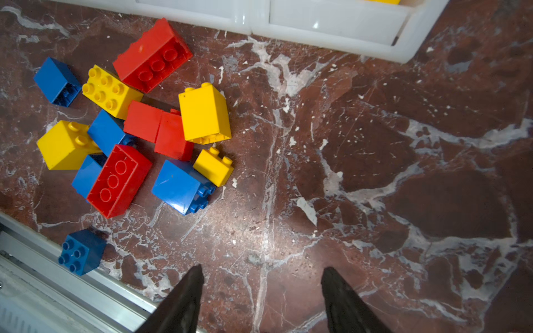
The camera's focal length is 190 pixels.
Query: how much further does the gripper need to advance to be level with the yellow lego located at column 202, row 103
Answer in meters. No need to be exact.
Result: Roughly 0.10 meters.
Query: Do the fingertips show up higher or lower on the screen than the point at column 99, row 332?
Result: Higher.
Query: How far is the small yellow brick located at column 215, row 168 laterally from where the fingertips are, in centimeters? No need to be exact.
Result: Left by 4 centimeters.
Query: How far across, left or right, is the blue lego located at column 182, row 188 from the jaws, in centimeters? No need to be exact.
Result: Left by 7 centimeters.
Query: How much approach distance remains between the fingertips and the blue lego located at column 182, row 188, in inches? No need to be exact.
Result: Roughly 3 inches.
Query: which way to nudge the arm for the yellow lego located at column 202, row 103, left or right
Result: Left.
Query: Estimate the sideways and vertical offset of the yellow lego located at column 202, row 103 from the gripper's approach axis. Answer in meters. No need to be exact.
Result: Left by 0.05 meters / up by 0.06 meters.
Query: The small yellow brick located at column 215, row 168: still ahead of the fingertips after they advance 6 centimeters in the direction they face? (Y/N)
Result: Y.
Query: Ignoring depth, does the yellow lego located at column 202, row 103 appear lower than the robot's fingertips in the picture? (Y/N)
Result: N.
